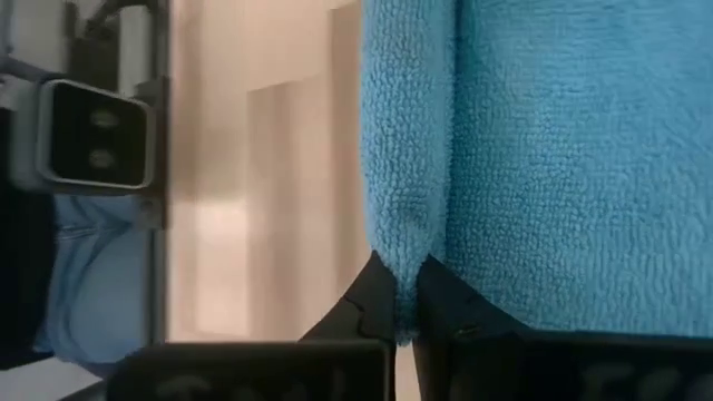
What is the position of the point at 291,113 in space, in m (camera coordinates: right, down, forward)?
(-0.027, -0.036, 0.147)

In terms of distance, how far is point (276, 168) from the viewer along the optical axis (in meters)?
0.15

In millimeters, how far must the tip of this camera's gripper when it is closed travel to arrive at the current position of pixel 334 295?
37

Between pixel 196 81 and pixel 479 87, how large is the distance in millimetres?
131

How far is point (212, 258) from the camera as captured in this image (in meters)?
0.17

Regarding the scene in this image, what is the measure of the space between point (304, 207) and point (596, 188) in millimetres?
98

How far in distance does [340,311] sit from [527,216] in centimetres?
7.0

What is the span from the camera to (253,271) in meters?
0.15

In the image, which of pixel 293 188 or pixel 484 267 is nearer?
pixel 484 267

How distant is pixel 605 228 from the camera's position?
0.337ft

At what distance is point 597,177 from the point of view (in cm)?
10.4

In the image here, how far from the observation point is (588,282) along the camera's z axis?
0.10 metres

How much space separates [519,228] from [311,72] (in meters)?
0.10

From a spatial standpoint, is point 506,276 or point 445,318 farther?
point 506,276

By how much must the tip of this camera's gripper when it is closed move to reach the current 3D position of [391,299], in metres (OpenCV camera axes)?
(-0.004, 0.001, -0.036)

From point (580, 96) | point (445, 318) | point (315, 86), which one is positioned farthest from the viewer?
point (315, 86)

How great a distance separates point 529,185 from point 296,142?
8.7cm

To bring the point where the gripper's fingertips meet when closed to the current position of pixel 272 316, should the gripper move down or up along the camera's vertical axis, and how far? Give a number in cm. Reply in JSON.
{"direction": "down", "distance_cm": 2.9}

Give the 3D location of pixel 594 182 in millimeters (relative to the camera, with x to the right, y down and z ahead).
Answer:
(69, -6, 104)

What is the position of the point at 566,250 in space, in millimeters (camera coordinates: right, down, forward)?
(61, 14, 105)

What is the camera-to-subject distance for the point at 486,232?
112 mm

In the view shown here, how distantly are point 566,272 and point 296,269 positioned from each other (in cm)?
9.4

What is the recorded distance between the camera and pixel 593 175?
4.10 inches

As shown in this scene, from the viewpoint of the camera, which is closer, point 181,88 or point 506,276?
point 506,276

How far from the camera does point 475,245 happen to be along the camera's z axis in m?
0.11

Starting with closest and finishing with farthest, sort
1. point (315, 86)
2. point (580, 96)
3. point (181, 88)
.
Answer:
point (580, 96) < point (315, 86) < point (181, 88)

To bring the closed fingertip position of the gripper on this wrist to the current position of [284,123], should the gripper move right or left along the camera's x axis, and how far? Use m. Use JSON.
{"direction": "left", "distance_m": 0.040}
